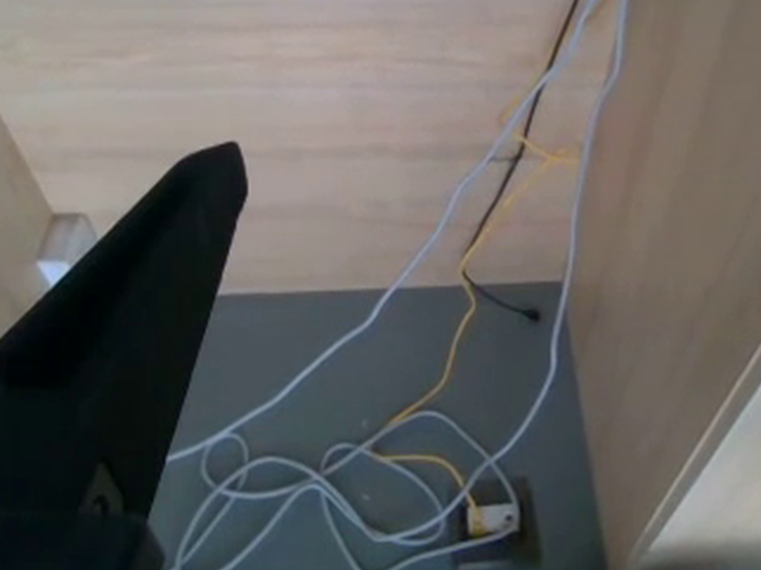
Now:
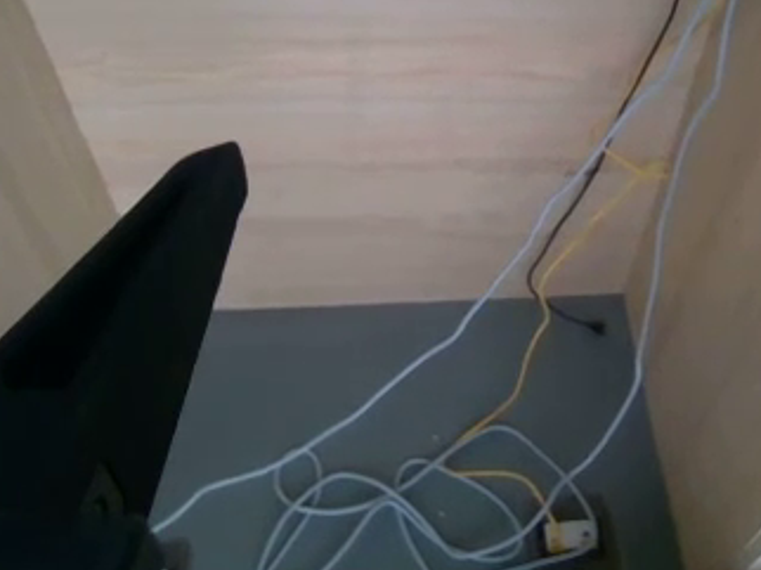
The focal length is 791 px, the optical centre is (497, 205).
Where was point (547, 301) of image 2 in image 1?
[474, 288]
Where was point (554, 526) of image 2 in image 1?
[475, 509]
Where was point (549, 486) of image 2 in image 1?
[470, 469]
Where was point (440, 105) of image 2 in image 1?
[355, 89]
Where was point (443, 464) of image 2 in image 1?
[369, 449]
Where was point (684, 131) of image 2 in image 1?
[601, 116]
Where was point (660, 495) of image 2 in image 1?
[585, 481]
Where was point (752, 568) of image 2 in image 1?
[652, 551]
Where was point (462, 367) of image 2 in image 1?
[394, 353]
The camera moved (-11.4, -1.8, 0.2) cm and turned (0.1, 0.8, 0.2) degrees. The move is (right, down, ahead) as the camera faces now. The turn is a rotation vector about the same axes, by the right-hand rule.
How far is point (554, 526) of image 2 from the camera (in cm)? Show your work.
Match in image 1: (475, 509)
Lens distortion: small
Corrected for the turn = (475, 509) rotated by (-0.1, -0.8, -0.2) degrees = (465, 511)
Parallax in x = 465 − 554 = -89 px
Pixels from centre = 465 − 497 = -32 px
Depth = (focal length × move right − pixels from centre × move ahead) ÷ parallax = (791 × (-11.4) − (-32) × 0.2) ÷ (-89) = (-9017.4 − (-6.4)) ÷ (-89) = -9011 ÷ (-89) = 101.2 cm
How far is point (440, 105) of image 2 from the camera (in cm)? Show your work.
Match in image 1: (355, 89)
Lens distortion: small
Corrected for the turn = (355, 89) rotated by (-0.1, -0.8, -0.2) degrees = (343, 91)
Parallax in x = 343 − 440 = -97 px
Pixels from centre = 343 − 497 = -154 px
Depth = (focal length × move right − pixels from centre × move ahead) ÷ parallax = (791 × (-11.4) − (-154) × 0.2) ÷ (-97) = (-9017.4 − (-30.8)) ÷ (-97) = -8986.6 ÷ (-97) = 92.6 cm
